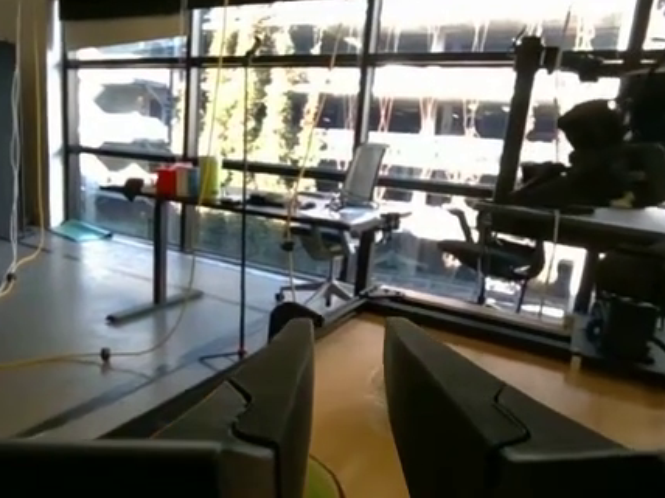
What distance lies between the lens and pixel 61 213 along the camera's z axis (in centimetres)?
473.4

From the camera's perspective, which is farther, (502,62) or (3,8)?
(3,8)

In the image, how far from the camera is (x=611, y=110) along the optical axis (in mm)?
584

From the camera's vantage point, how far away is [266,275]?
3.743m

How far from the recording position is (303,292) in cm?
335.1

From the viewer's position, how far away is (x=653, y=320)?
2.203 feet

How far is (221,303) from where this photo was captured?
3.330m

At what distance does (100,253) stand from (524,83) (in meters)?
3.867

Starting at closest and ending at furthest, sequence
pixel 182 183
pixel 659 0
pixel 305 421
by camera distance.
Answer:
pixel 305 421 → pixel 182 183 → pixel 659 0

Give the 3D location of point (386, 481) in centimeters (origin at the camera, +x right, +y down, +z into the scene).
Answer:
(4.3, 18.9, 41.0)

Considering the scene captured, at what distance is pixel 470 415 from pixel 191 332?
2891mm

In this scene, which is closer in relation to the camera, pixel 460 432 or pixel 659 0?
pixel 460 432

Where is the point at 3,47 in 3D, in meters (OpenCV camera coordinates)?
(-2.675, -1.646, 3.838)

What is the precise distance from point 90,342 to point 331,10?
2.710 m

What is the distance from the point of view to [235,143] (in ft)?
13.061

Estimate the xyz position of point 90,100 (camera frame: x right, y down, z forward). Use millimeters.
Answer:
(-2314, -1427, 4605)

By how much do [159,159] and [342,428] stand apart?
14.068 feet

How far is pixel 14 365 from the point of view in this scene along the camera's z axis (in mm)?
2221

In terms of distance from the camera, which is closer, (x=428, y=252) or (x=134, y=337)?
(x=134, y=337)

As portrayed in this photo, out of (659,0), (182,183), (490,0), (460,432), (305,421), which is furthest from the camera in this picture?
(490,0)

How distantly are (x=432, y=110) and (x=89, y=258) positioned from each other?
294.5 centimetres

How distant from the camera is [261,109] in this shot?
151.24 inches

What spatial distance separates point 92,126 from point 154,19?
1202 mm
